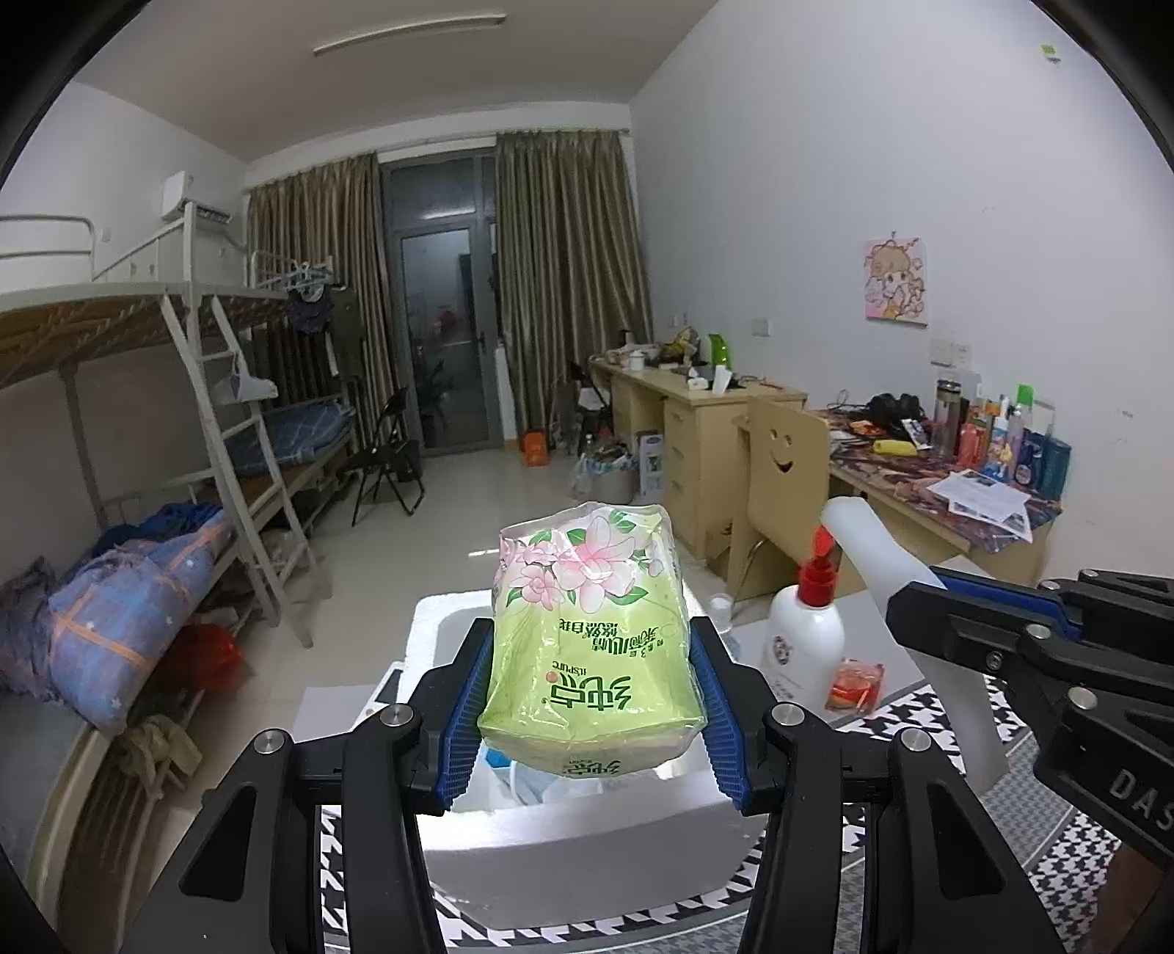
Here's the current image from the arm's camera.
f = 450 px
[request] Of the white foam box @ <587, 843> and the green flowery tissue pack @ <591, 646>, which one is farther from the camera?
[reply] the white foam box
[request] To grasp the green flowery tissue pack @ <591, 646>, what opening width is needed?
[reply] about 50 mm
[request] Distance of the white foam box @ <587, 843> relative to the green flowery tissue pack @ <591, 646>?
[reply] about 99 mm
